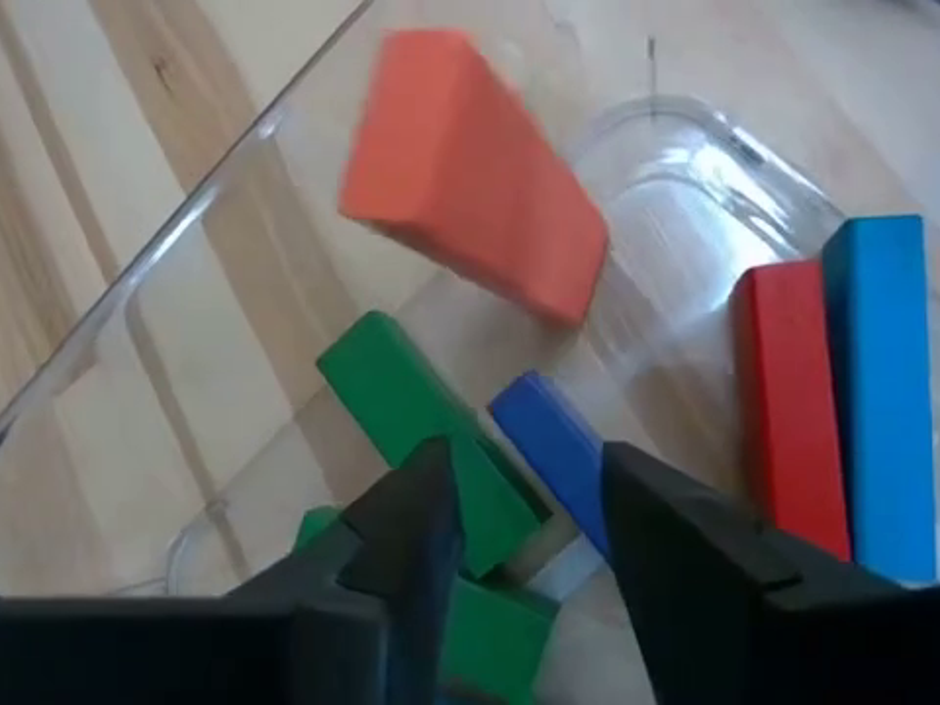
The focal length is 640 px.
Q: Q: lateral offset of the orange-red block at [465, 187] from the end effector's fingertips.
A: left 1.2 cm
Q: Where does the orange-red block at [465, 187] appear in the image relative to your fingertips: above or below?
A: above
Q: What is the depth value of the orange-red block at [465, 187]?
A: 10.7 cm
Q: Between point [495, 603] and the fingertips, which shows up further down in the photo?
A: point [495, 603]
